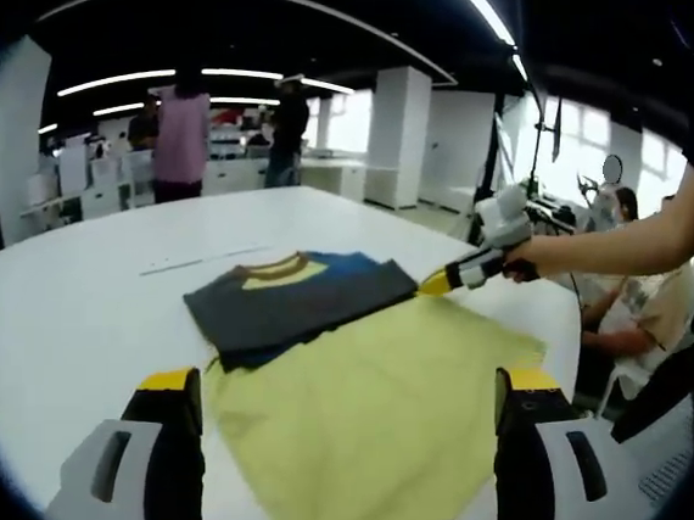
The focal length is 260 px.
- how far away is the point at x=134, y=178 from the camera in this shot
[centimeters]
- 153.7cm.
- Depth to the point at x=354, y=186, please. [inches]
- 126.2in.
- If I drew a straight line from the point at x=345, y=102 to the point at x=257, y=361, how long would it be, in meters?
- 6.044m.
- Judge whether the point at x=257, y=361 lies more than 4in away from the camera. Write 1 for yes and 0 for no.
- 1
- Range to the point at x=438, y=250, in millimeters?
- 597mm.
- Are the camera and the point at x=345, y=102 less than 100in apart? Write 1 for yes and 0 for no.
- 0
